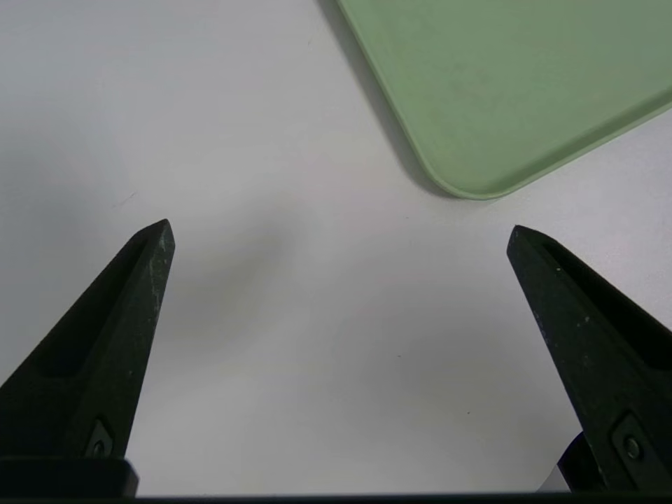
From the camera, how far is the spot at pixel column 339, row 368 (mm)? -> Estimated at 253 millimeters.
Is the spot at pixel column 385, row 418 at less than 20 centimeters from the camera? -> no
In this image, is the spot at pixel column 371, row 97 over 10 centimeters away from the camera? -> yes
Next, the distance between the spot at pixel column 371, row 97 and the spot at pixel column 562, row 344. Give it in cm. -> 17.8 centimeters or so.
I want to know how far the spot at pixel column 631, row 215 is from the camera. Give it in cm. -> I'd estimate 25.5 centimeters.
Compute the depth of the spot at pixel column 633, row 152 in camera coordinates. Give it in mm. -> Somewhere near 253 millimeters.
